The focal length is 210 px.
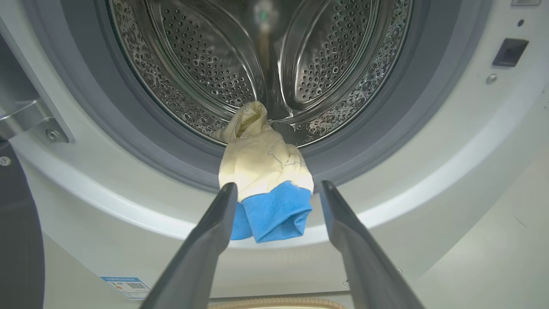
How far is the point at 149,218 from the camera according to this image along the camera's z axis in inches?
9.64

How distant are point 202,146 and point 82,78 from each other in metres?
0.135

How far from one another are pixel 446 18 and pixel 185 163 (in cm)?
24.8

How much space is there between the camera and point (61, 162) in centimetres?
19.9

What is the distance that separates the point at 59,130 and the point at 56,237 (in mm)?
183

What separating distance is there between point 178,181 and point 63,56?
133 millimetres

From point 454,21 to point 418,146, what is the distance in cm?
9.1

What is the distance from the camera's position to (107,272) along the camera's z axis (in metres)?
0.322

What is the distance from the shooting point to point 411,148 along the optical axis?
6.96 inches

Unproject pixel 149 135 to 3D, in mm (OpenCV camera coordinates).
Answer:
(-121, -28, 203)

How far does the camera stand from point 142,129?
19.6 cm

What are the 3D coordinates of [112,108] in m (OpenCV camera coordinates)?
(-0.135, -0.046, 0.171)

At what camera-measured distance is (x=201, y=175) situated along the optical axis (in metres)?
0.225

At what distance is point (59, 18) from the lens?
0.132m

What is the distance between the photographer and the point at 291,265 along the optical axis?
334mm

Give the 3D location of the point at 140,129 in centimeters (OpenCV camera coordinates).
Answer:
(-12.5, -3.3, 19.5)

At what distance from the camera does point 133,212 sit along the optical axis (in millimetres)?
238
